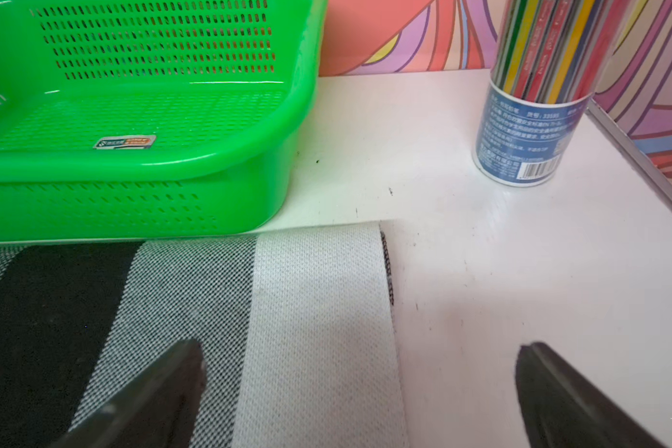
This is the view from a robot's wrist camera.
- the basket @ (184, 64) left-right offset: Left 210 mm.
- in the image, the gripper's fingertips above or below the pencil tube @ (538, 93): Below.
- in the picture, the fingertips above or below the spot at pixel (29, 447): Above.
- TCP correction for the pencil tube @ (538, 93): Right 108 mm, up 39 mm.
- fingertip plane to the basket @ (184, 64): 313 mm.
